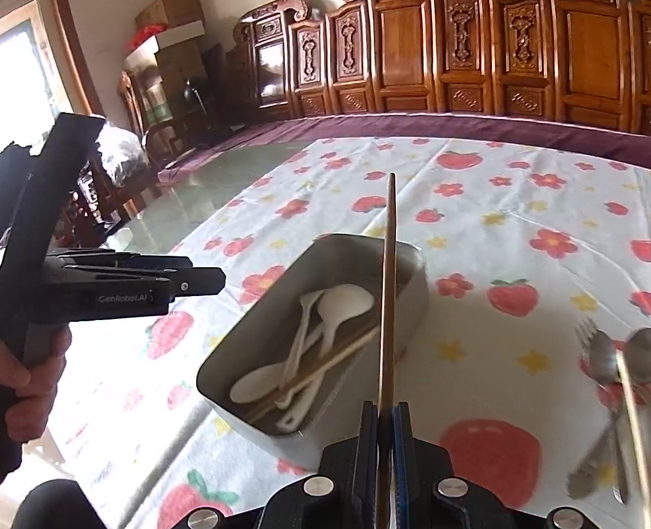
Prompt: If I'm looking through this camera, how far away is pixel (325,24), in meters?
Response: approximately 1.40 m

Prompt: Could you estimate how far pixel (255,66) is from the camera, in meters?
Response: approximately 1.73 m

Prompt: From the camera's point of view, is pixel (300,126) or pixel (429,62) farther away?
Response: pixel (300,126)

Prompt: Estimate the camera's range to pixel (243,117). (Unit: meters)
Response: approximately 1.91 m

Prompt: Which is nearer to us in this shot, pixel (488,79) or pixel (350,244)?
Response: pixel (350,244)

